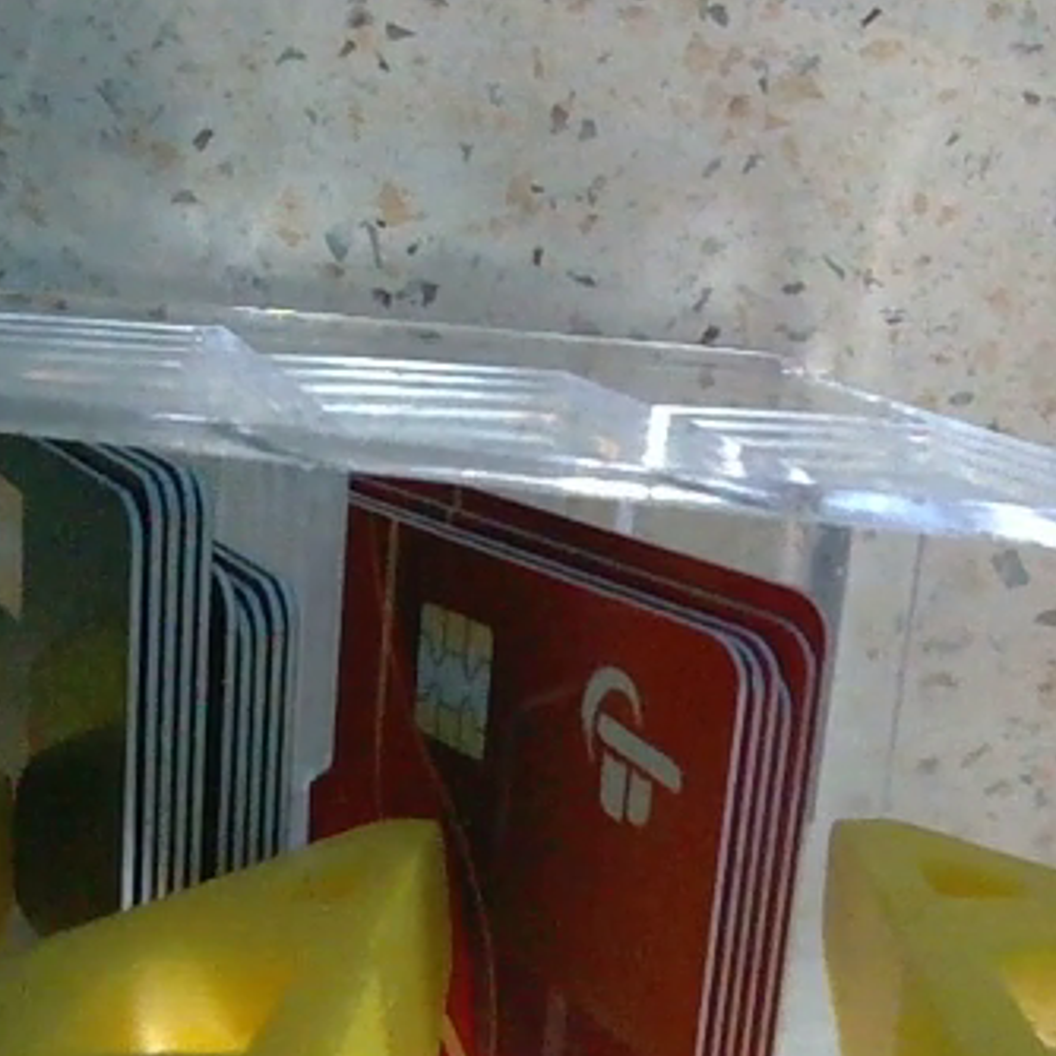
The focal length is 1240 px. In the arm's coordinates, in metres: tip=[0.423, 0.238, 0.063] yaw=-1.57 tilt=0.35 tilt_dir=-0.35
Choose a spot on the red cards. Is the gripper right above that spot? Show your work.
Red cards: pixel (583, 725)
Spot straight below the gripper: (636, 880)
Offset right in the image: about -0.004 m
Offset up in the image: about 0.014 m
Image right, in the arm's axes = (cos(yaw), sin(yaw)) = (cos(-1.57), sin(-1.57)) = (0.001, -1.000)
Image up, in the arm's axes = (-sin(yaw), cos(yaw)) = (1.000, 0.001)
Move = offset right * image right + offset up * image up = -0.004 * (0.001, -1.000) + 0.014 * (1.000, 0.001) = (0.014, 0.004) m
Target = tip + move = (0.423, 0.238) + (0.014, 0.004) = (0.437, 0.242) m
Distance to move = sqrt(0.014^2 + 0.004^2) = 0.015 m
Lined up (within 0.02 m)? 0.015 < 0.02, so yes
